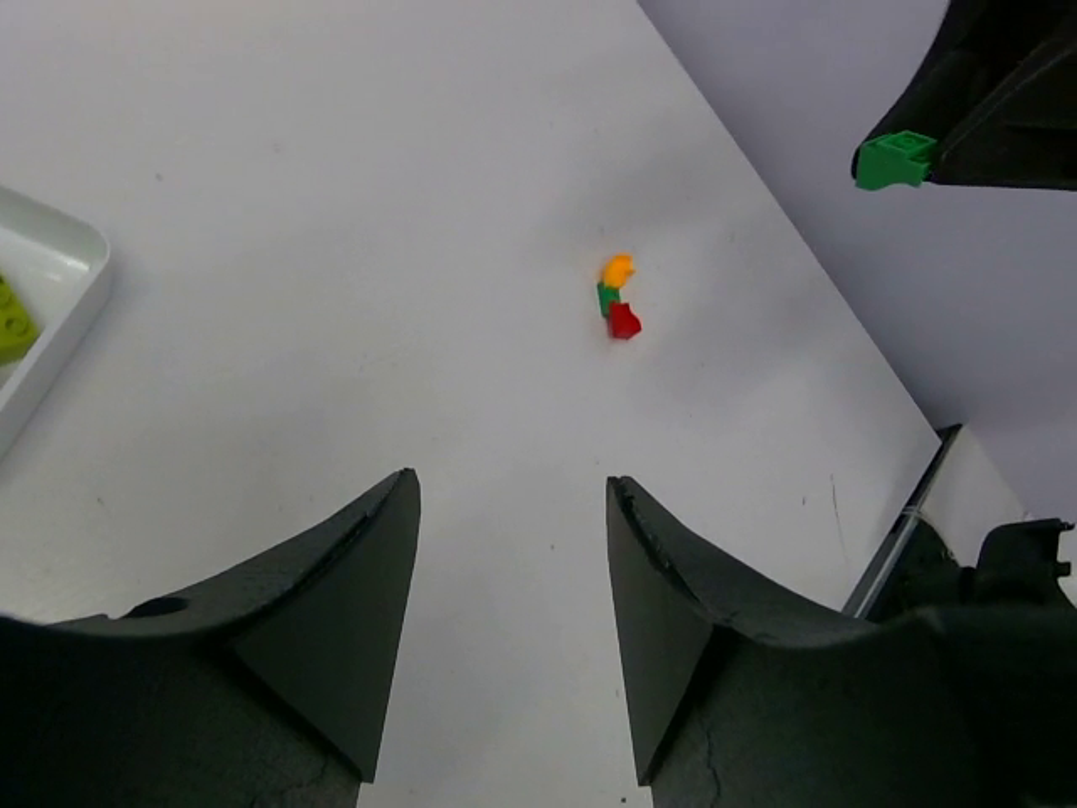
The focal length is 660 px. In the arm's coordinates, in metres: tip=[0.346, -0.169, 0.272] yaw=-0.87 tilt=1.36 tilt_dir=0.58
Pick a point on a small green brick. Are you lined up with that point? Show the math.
Small green brick: at (608, 295)
Where the gripper would land if it went straight down: (292, 622)
Offset right in the image ~ 0.208 m
Offset up in the image ~ 0.278 m
Image right, in the arm's axes = (cos(yaw), sin(yaw)) = (cos(-0.87), sin(-0.87)) = (0.645, -0.764)
Image up, in the arm's axes = (-sin(yaw), cos(yaw)) = (0.764, 0.645)
Move = offset right * image right + offset up * image up = 0.208 * (0.645, -0.764) + 0.278 * (0.764, 0.645) = (0.347, 0.020) m
New position = tip + move = (0.346, -0.169) + (0.347, 0.020) = (0.693, -0.149) m
Distance to move = sqrt(0.347**2 + 0.020**2) = 0.348 m
Lined up (within 0.02 m)? 0.348 >= 0.02, so no
